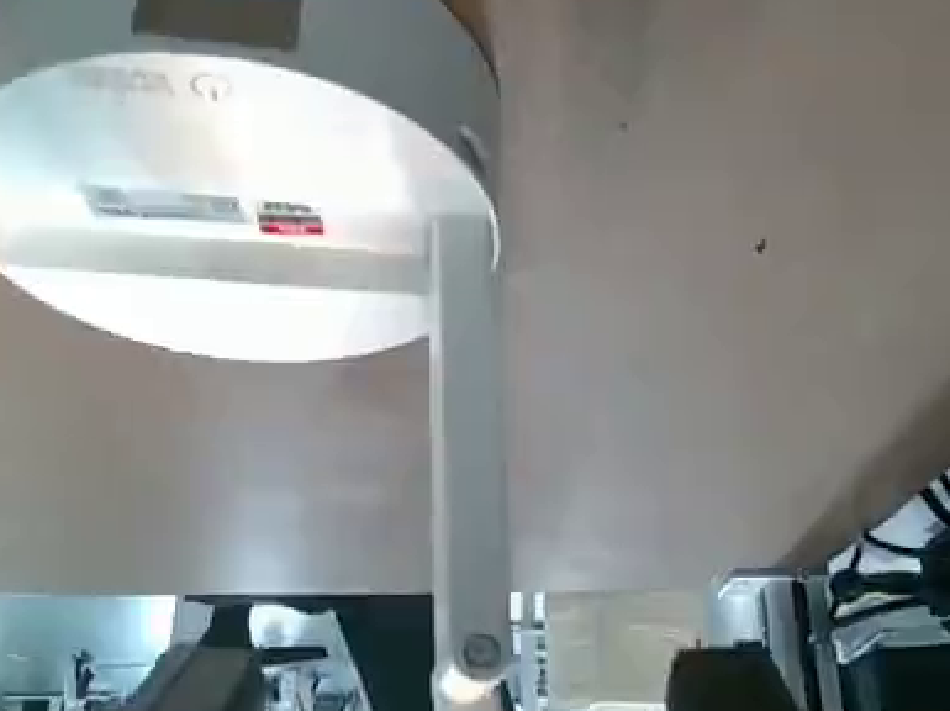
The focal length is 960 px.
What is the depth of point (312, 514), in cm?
50.4
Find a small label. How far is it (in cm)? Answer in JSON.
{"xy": [112, 203], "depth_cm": 20.4}
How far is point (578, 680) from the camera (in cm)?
219.6
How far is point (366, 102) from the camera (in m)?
0.173
